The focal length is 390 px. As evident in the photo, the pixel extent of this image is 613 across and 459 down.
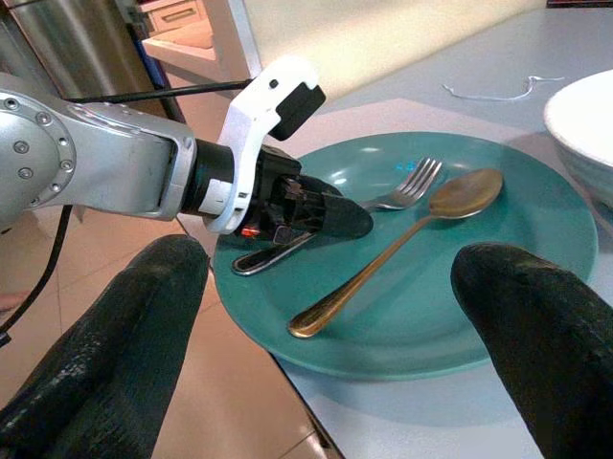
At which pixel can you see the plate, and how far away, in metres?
(402, 315), 0.208 metres

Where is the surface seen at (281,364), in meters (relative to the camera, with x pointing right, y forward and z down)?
(-0.013, 0.208, 0.075)

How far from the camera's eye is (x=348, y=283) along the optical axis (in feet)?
0.698

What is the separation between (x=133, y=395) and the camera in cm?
6.4

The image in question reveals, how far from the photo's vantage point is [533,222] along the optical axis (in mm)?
225

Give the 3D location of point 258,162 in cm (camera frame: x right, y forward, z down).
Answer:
(-2.8, 22.6, -3.7)

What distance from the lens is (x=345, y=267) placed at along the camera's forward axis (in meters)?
0.248

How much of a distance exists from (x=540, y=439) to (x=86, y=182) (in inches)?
7.72

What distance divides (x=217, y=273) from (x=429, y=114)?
312 mm

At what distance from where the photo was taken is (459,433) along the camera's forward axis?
16.6 cm

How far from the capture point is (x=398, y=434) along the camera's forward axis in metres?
0.172

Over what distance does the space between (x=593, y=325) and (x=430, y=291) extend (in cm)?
15.8

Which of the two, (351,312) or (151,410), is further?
(351,312)

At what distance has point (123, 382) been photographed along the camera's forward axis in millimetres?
61

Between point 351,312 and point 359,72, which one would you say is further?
point 359,72

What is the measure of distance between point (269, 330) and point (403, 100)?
1.245 ft

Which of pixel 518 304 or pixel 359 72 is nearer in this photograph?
pixel 518 304

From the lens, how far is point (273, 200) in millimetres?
232
